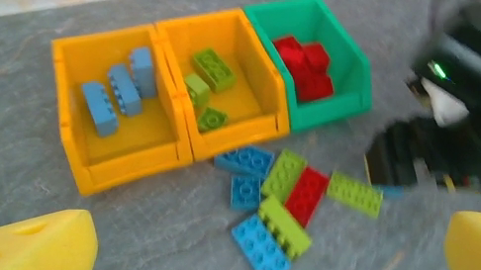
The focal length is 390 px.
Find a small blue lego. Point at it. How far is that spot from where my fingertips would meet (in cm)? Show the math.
Where the fingertips would meet: at (269, 228), depth ≈ 9.4 cm
Small blue lego: at (125, 90), depth ≈ 47.6 cm
Forward = object depth - fingertip depth = 47.6 - 9.4 = 38.2 cm
Right of the fingertips ≈ -17.2 cm
Down from the fingertips ≈ -2.7 cm
Straight-line distance = √(forward² + right² + down²) = √(38.2² + (-17.2)² + (-2.7)²) = 42.0 cm
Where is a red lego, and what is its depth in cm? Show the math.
Position in the image: (310, 189)
Opposite edges: (293, 190), (317, 202)
Size in the image = √((317 - 293)² + (202 - 190)²) = 27 px
Physical size ≈ 3.0 cm
Depth = focal length · physical size / size in the image = 390 · 3.0 / 27 = 43.3 cm
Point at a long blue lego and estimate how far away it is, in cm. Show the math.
Position in the image: (263, 253)
Opposite edges: (248, 258), (275, 240)
Size in the image = √((275 - 248)² + (258 - 240)²) = 32 px
Physical size ≈ 3.3 cm
Depth = focal length · physical size / size in the image = 390 · 3.3 / 32 = 40.2 cm
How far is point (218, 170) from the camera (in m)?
0.463
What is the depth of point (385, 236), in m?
0.439
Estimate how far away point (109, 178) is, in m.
0.403
